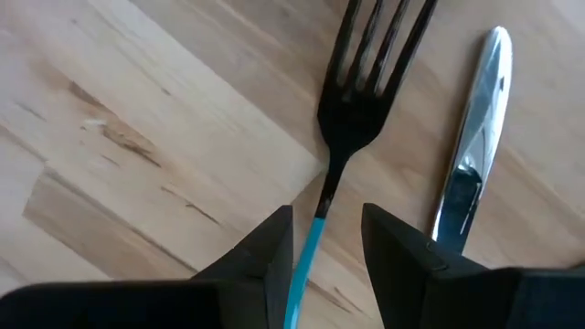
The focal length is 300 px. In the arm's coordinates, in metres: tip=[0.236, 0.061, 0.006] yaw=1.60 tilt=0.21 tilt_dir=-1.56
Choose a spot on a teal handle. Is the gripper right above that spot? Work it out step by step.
Teal handle: at (317, 227)
Spot straight below the gripper: (329, 196)
Error right in the picture ~ -0.004 m
Error up in the picture ~ -0.015 m
Picture right, in the arm's axes = (cos(yaw), sin(yaw)) = (cos(1.60), sin(1.60)) = (-0.029, 1.000)
Picture up, in the arm's axes = (-sin(yaw), cos(yaw)) = (-1.000, -0.029)
Move = error right * picture right + error up * picture up = -0.004 * (-0.029, 1.000) + (-0.015) * (-1.000, -0.029) = (0.015, -0.004) m
Goal = tip + move = (0.236, 0.061) + (0.015, -0.004) = (0.251, 0.057) m
Distance to move = sqrt(0.015**2 + (-0.004)**2) = 0.016 m
Lined up (within 0.02 m)? 0.016 < 0.02, so yes
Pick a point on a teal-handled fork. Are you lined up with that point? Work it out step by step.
Teal-handled fork: at (354, 105)
Spot straight below the gripper: (329, 196)
Error right in the picture ~ 0.007 m
Error up in the picture ~ 0.038 m
Picture right, in the arm's axes = (cos(yaw), sin(yaw)) = (cos(1.60), sin(1.60)) = (-0.029, 1.000)
Picture up, in the arm's axes = (-sin(yaw), cos(yaw)) = (-1.000, -0.029)
Move = error right * picture right + error up * picture up = 0.007 * (-0.029, 1.000) + 0.038 * (-1.000, -0.029) = (-0.038, 0.006) m
Goal = tip + move = (0.236, 0.061) + (-0.038, 0.006) = (0.198, 0.067) m
Distance to move = sqrt((-0.038)**2 + 0.006**2) = 0.038 m
Lined up (within 0.02 m)? 0.038 >= 0.02, so no
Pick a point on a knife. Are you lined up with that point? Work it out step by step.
Knife: at (482, 122)
Spot straight below the gripper: (329, 196)
Error right in the picture ~ 0.053 m
Error up in the picture ~ 0.032 m
Picture right, in the arm's axes = (cos(yaw), sin(yaw)) = (cos(1.60), sin(1.60)) = (-0.029, 1.000)
Picture up, in the arm's axes = (-sin(yaw), cos(yaw)) = (-1.000, -0.029)
Move = error right * picture right + error up * picture up = 0.053 * (-0.029, 1.000) + 0.032 * (-1.000, -0.029) = (-0.034, 0.052) m
Goal = tip + move = (0.236, 0.061) + (-0.034, 0.052) = (0.202, 0.113) m
Distance to move = sqrt((-0.034)**2 + 0.052**2) = 0.062 m
Lined up (within 0.02 m)? 0.062 >= 0.02, so no
